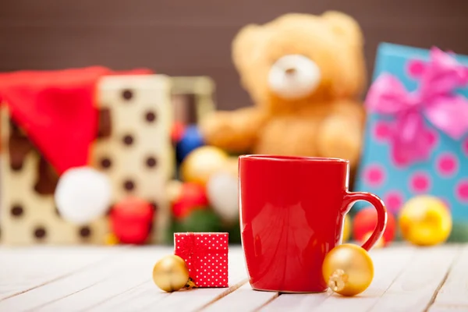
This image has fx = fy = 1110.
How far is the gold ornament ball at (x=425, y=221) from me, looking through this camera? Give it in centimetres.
Relative to the camera, the gold ornament ball at (x=425, y=221) sits at a depth of 122.1 cm.

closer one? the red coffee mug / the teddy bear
Checking the red coffee mug against the teddy bear, the one with less depth is the red coffee mug.

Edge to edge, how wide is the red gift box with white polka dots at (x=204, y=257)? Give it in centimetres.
Edge to edge, the red gift box with white polka dots at (x=204, y=257) spans 3.9 cm.

